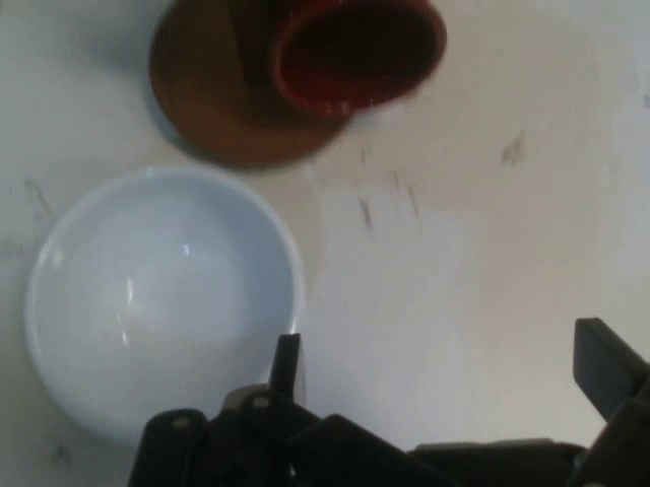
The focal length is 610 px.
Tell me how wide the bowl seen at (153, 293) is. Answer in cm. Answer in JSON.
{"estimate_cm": 15}

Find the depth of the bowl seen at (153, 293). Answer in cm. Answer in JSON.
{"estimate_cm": 38}

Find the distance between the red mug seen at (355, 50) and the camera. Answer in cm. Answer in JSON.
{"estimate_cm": 39}

